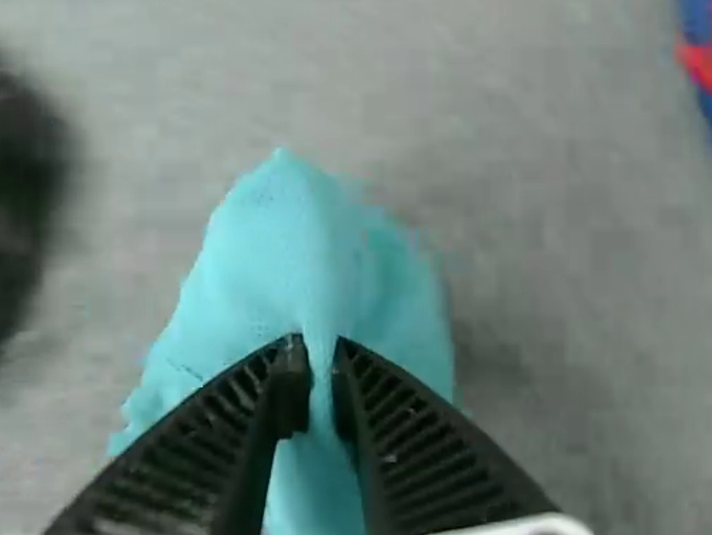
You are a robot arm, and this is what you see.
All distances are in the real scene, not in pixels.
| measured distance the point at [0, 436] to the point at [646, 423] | 32.0 cm |
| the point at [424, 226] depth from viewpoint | 34.3 cm |
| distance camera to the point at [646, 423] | 31.9 cm |
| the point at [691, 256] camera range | 33.5 cm |
